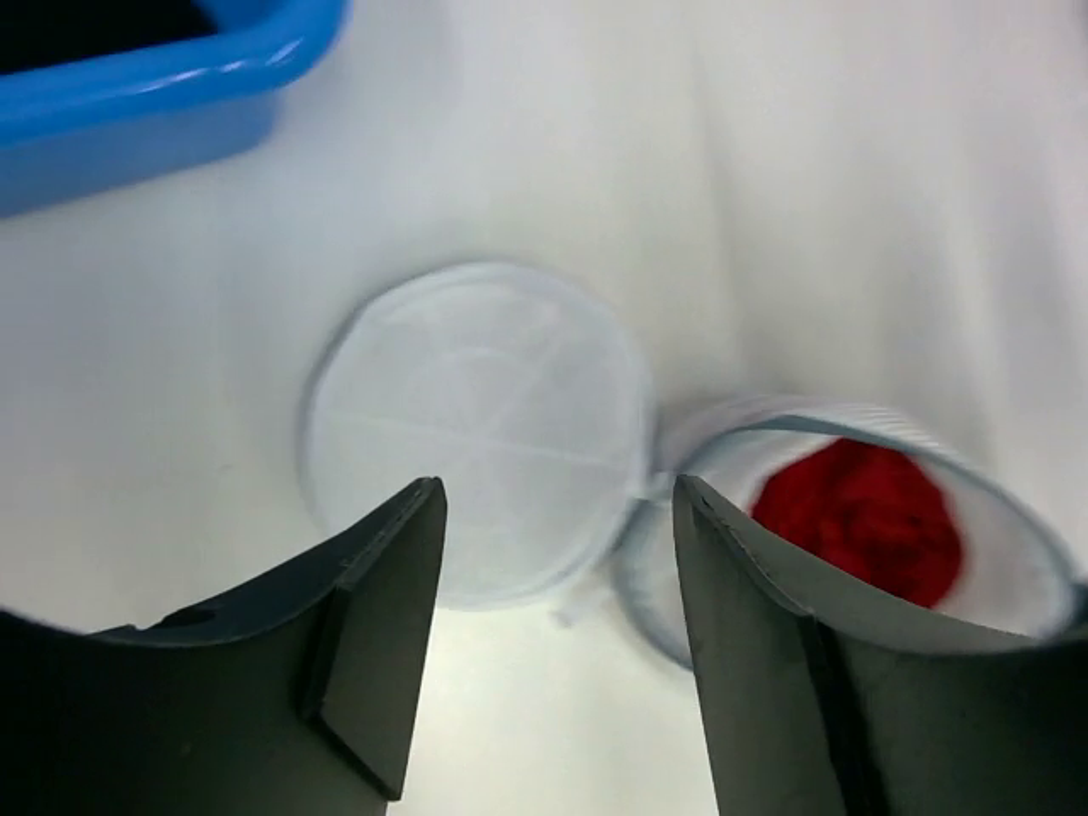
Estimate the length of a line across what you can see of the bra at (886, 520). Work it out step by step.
Actual size ≈ 9.5 cm
Edges: (787, 466), (963, 562)
Size in the image = √((963 - 787)² + (562 - 466)²) = 200 px
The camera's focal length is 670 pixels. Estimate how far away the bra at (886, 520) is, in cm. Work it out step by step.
Depth = focal length × actual size / size in the image = 670 × 9.5 / 200 = 31.8 cm
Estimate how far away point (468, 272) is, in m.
0.335
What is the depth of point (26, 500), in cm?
28.2
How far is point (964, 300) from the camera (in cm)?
41.8
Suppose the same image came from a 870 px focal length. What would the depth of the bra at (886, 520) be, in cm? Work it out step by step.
Depth = focal length × actual size / size in the image = 870 × 9.5 / 200 = 41.3 cm
